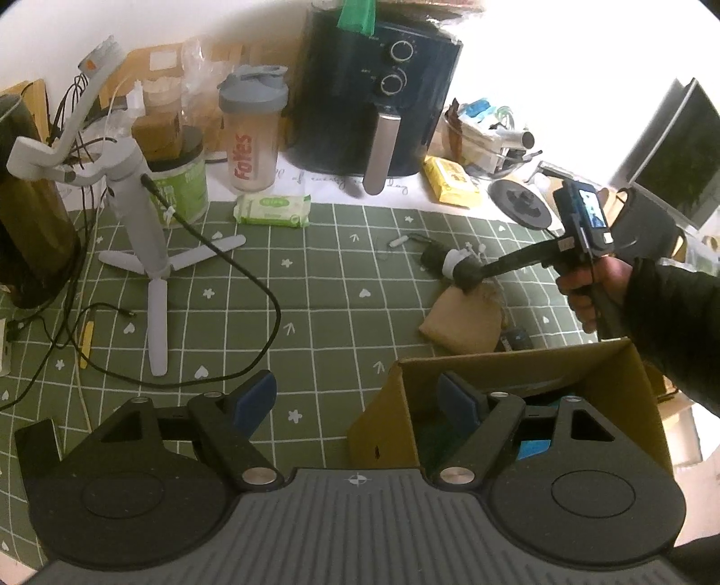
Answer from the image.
<question>How far away from the viewer does the point at (175,283) sit?</question>
<answer>36.7 cm</answer>
<question>Which object has the greater depth, the point at (615,399) or the point at (591,310)?</question>
<answer>The point at (591,310)</answer>
<question>Estimate the camera's range to the point at (218,389).</question>
<answer>31.2 cm</answer>
<question>closer to camera: the point at (341,143) or the point at (220,373)?</question>
<answer>The point at (220,373)</answer>
<question>Report the depth value at the point at (300,289).</question>
<answer>40.2 cm</answer>
